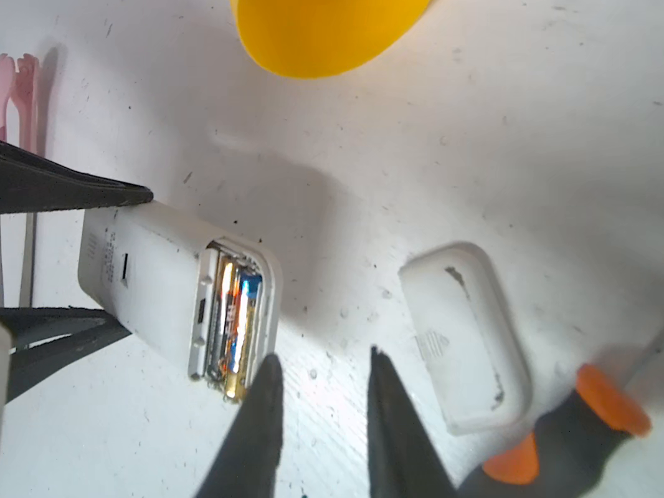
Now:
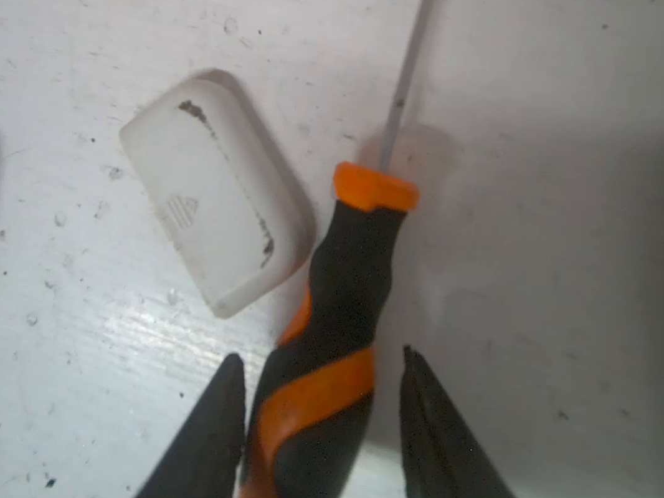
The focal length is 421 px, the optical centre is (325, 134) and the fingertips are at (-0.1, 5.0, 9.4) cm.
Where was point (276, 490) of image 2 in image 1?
out of view
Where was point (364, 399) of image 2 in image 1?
out of view
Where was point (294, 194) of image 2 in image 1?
[523, 360]
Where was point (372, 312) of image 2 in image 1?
[574, 496]
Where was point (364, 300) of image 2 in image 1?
[570, 486]
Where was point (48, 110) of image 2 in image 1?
[349, 236]
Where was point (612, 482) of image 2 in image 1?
out of view
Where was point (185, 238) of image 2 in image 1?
[435, 364]
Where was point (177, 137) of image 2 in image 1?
[441, 289]
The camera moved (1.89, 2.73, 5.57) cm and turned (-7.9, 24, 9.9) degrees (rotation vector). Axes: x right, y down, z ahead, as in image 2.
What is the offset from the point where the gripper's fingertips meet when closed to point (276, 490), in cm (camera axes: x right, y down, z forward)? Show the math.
In image 1: out of view, so can't triangulate
Estimated depth ≈ 7.7 cm
Right of the camera ≈ -0.9 cm
Down from the camera ≈ 6.1 cm
From the fingertips = (right, down, depth) - fingertips = (-0.9, 6.1, 7.7) - (-0.1, 5.0, 9.4) = (-0.8, 1.1, -1.7) cm
Between the fingers? yes
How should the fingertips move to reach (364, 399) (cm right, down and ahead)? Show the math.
In image 1: out of view, so can't triangulate
Estimated depth ≈ 8.7 cm
Right of the camera ≈ 0.8 cm
Down from the camera ≈ 5.1 cm
From the fingertips = (right, down, depth) - fingertips = (0.8, 5.1, 8.7) - (-0.1, 5.0, 9.4) = (0.9, 0.1, -0.7) cm
Between the fingers? yes
